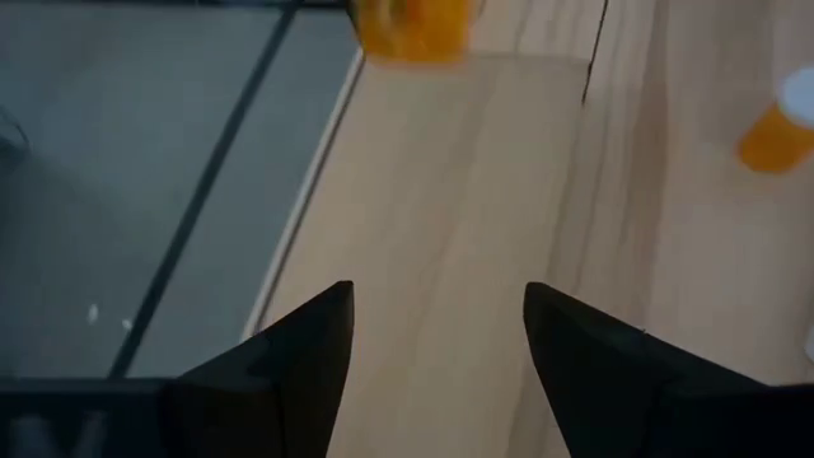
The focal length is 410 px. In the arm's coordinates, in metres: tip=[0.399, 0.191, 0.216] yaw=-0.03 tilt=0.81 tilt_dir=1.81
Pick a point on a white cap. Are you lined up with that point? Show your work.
White cap: pixel (793, 96)
Spot straight below the gripper: (501, 372)
Gap right in the picture ≈ 0.197 m
Gap up in the picture ≈ 0.158 m
Picture right, in the arm's axes = (cos(yaw), sin(yaw)) = (cos(-0.03), sin(-0.03)) = (1.000, -0.030)
Picture up, in the arm's axes = (-sin(yaw), cos(yaw)) = (0.030, 1.000)
Move = gap right * picture right + gap up * picture up = 0.197 * (1.000, -0.030) + 0.158 * (0.030, 1.000) = (0.202, 0.152) m
Goal = tip + move = (0.399, 0.191) + (0.202, 0.152) = (0.601, 0.343) m
Distance to move = sqrt(0.202^2 + 0.152^2) = 0.253 m
Lined up (within 0.02 m)? 0.253 >= 0.02, so no
